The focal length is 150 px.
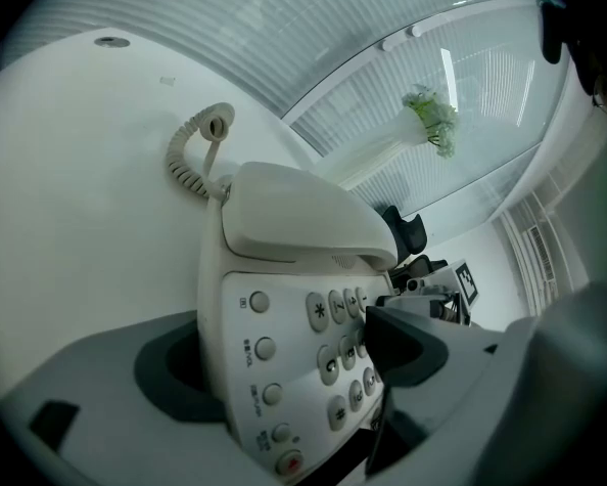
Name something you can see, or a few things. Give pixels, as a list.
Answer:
- handset [300,217]

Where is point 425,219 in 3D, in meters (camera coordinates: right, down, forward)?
(1.060, -0.197, 1.127)

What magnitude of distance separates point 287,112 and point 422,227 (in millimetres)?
1000

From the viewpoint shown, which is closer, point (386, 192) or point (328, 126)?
point (328, 126)

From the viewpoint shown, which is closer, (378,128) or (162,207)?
(162,207)

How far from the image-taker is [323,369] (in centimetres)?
9.2

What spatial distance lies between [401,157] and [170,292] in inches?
30.12

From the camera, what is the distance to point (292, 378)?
7.6cm

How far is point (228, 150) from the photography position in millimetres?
155

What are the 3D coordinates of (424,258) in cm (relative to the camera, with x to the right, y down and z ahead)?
(113.9, 15.1, 123.5)

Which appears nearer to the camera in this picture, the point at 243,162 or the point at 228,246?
the point at 228,246

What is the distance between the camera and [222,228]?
0.078m

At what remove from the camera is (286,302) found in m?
0.092

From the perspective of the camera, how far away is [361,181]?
270 millimetres

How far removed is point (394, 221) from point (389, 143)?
77.3 cm

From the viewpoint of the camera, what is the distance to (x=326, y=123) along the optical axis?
1.244 ft

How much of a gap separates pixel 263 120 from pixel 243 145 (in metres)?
0.123

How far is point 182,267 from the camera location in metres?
0.089
